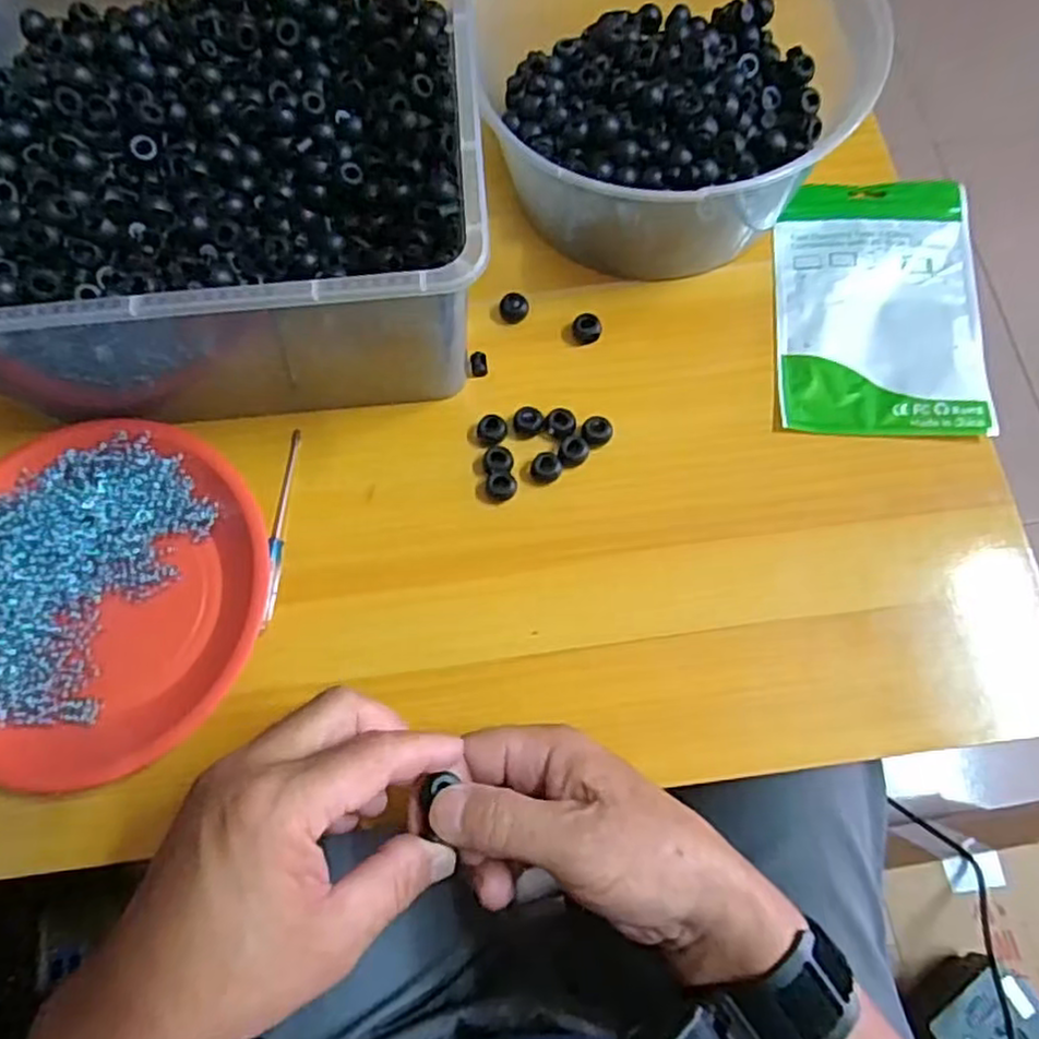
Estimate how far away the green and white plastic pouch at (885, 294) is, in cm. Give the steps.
Opposite edges: (885, 183), (885, 436)
Real size ≈ 15.4 cm
Size in pixels = 436 - 183 = 253 px
Focal length ≈ 740 px
Depth = focal length × real size / size in pixels = 740 × 15.4 / 253 = 45.0 cm
